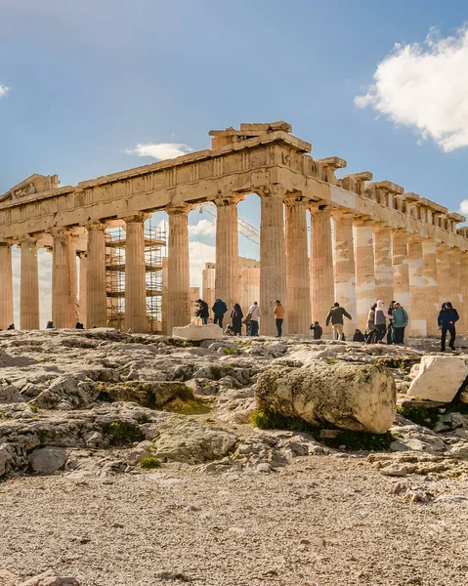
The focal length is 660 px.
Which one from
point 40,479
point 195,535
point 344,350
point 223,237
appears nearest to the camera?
point 195,535

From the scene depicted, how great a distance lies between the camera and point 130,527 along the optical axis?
580cm

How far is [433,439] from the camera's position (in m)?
9.76

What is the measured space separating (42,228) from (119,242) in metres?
6.13

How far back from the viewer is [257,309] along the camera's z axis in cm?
2456

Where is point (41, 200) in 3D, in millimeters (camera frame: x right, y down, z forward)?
(-9732, -4668, 33438)

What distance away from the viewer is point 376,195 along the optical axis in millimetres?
31797

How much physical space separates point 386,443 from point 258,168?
57.5 feet

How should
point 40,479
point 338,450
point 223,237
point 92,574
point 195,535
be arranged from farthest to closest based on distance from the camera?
point 223,237, point 338,450, point 40,479, point 195,535, point 92,574

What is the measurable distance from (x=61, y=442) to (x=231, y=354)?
8224mm

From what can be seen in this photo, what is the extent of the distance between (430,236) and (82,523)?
32953mm

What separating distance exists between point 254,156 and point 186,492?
20.1 meters

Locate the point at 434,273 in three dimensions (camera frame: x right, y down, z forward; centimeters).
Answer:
(1123, -107, 3709)

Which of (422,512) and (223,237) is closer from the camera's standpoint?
(422,512)

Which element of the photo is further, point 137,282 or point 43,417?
point 137,282

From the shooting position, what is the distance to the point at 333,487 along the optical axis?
720 centimetres

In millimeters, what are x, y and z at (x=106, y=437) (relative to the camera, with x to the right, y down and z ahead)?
(-1749, 1970, 9039)

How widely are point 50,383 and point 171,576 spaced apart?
7.01 metres

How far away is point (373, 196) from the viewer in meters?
31.4

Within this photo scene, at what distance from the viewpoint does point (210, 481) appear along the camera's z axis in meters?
7.54

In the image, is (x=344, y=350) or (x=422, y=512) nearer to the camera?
(x=422, y=512)

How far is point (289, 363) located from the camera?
38.2 ft

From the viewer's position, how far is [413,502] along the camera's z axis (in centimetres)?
662
